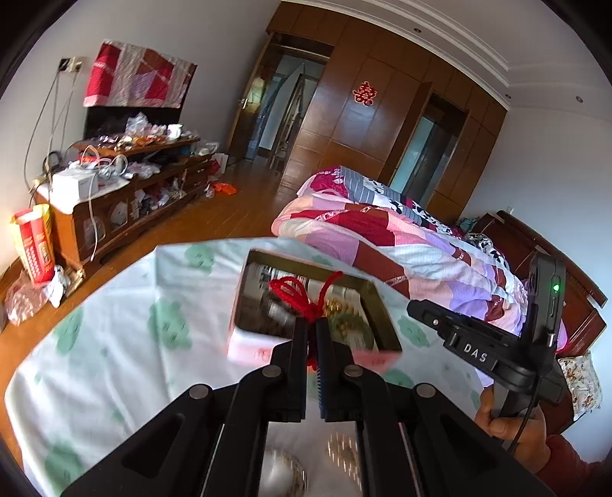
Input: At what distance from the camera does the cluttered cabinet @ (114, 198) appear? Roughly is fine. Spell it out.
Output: seventy-nine centimetres
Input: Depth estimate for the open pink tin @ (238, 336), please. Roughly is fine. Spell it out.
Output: twenty centimetres
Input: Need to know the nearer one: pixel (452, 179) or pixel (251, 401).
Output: pixel (251, 401)
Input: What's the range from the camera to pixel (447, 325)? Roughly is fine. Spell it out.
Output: seventeen centimetres
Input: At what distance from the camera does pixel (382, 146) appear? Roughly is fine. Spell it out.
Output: two hundred sixty-one centimetres
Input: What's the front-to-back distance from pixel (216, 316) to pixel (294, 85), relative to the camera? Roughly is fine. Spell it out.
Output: two hundred ninety-two centimetres
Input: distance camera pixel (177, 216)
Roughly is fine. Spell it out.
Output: one hundred forty-five centimetres
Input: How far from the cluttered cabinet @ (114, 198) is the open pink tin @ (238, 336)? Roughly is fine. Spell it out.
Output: one hundred nine centimetres
